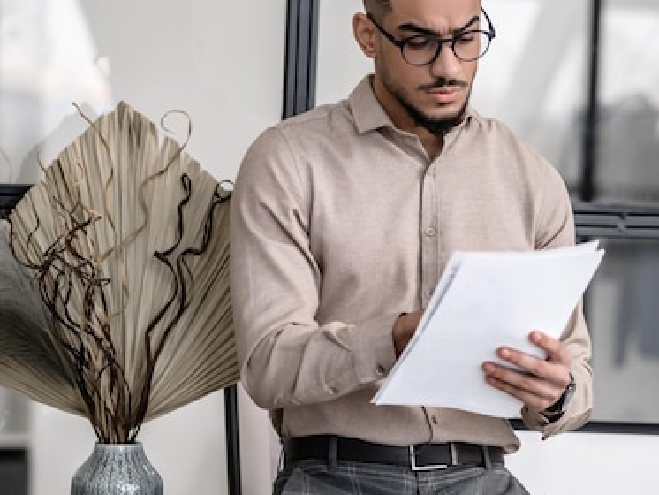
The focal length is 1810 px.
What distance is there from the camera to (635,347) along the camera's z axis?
3.79 m

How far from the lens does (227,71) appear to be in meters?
3.33

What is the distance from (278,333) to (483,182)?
426 millimetres

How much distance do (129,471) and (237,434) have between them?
0.38m

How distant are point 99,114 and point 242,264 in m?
0.73

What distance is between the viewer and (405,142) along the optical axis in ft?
8.92

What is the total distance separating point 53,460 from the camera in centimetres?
323

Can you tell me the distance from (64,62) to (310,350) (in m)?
0.98

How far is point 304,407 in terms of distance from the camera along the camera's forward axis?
105 inches

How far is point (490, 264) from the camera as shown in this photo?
7.54 feet

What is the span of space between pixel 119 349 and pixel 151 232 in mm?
200

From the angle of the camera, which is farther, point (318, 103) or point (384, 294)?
point (318, 103)

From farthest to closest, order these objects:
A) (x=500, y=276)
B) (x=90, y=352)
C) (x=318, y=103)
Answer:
(x=318, y=103)
(x=90, y=352)
(x=500, y=276)

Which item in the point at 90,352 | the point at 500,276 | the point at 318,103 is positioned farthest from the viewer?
the point at 318,103

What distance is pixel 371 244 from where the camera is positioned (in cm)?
266

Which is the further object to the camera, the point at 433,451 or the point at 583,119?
the point at 583,119

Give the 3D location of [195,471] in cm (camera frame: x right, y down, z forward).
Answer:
(-24, 41, 330)

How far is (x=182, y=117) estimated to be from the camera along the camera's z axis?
3.28 meters

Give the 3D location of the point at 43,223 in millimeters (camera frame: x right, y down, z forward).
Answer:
(-476, -40, 3014)

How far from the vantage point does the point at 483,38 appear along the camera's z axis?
11.4ft

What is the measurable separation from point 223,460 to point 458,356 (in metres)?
1.02

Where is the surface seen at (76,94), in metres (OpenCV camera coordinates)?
(-0.45, -0.27, 3.22)
